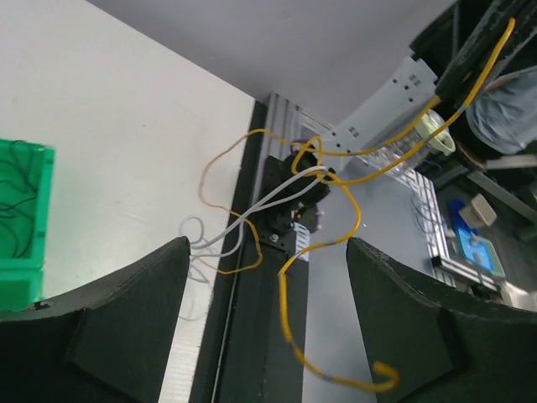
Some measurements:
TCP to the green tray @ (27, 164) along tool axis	215 mm.
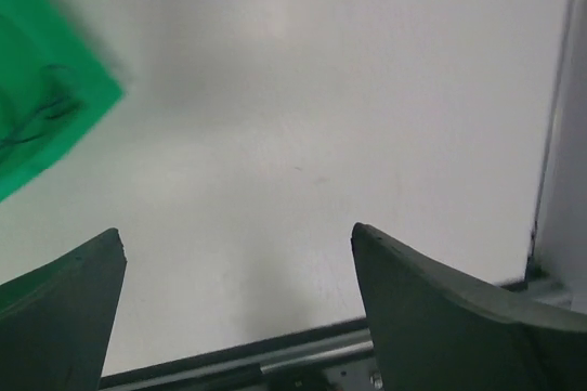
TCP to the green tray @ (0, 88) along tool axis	149 mm.
